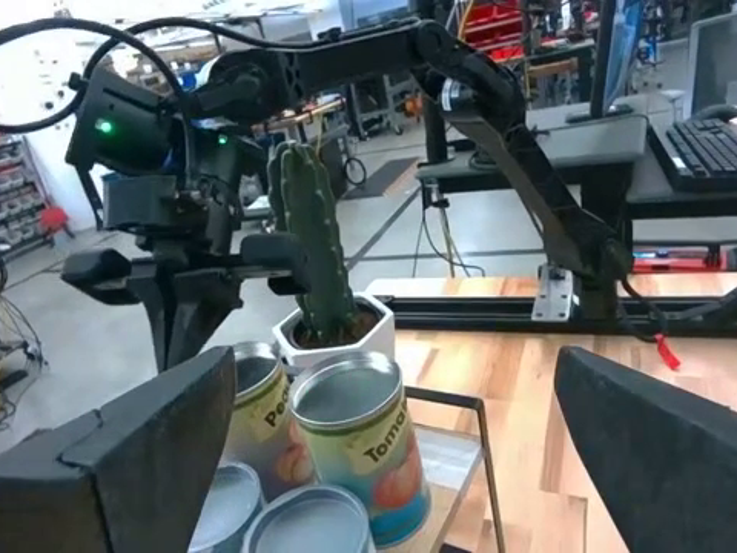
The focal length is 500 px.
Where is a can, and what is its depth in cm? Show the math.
Location: (350, 400)
Edge pixels: (313, 462), (415, 438)
Size in pixels = sqrt((415 - 313)^2 + (462 - 438)^2) = 105 px
Actual size ≈ 5.9 cm
Depth = focal length * actual size / size in pixels = 500 * 5.9 / 105 = 28.1 cm
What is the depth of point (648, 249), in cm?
177.4
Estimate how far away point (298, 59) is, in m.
0.409
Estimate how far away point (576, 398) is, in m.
0.098
